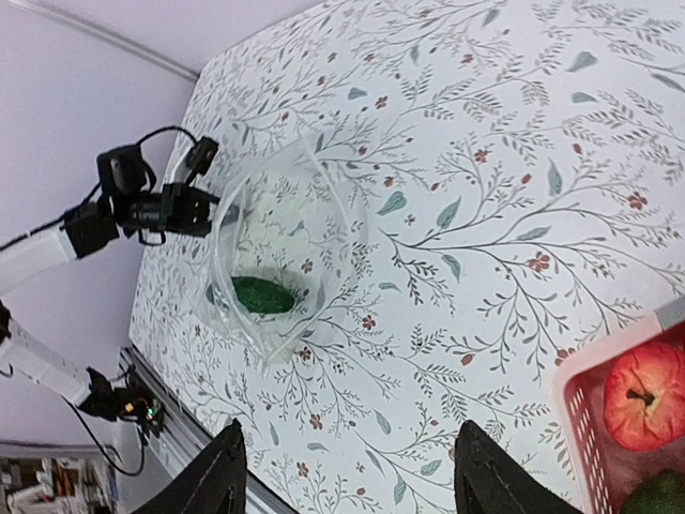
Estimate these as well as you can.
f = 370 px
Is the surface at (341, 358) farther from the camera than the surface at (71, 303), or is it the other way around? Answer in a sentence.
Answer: The surface at (71, 303) is further away.
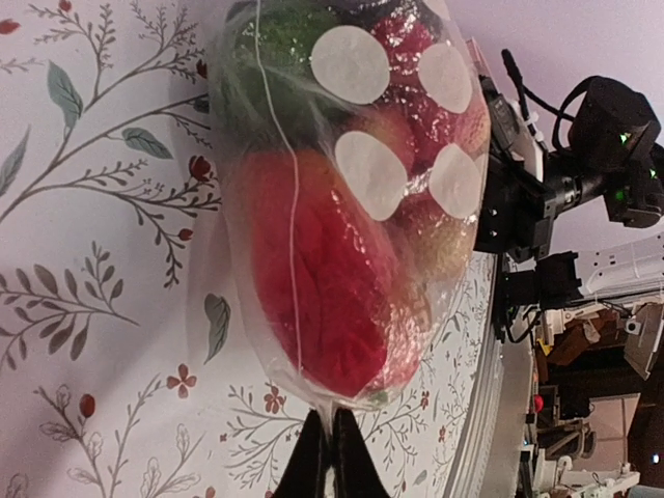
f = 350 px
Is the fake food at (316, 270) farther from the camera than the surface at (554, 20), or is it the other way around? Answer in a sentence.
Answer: The surface at (554, 20) is further away.
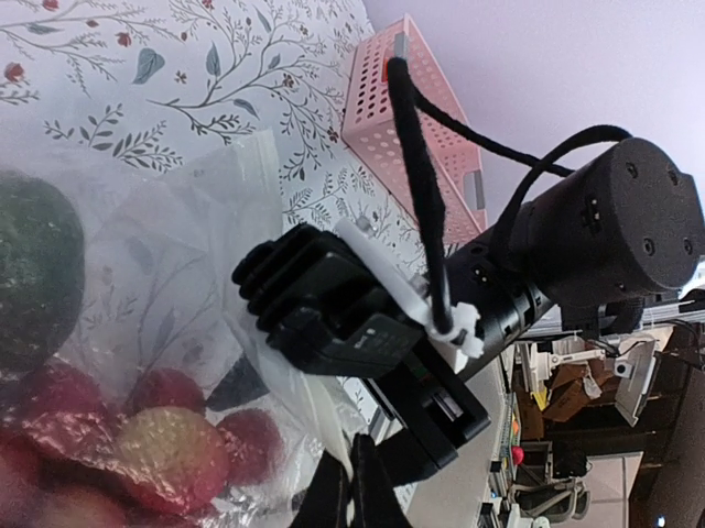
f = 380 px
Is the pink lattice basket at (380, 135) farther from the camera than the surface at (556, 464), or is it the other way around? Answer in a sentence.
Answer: The surface at (556, 464) is further away.
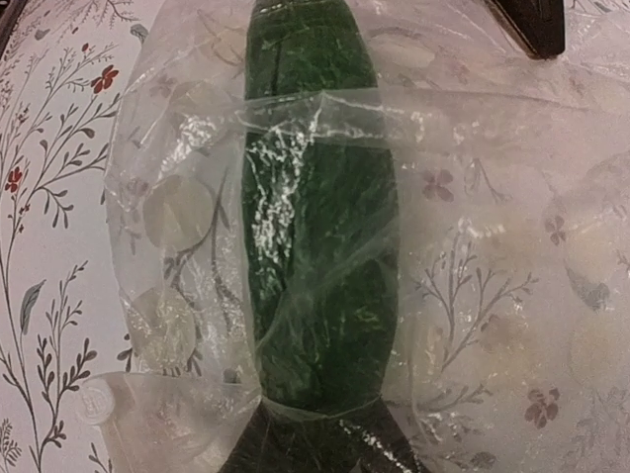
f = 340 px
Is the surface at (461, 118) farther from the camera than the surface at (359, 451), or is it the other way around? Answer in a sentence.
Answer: The surface at (461, 118) is further away.
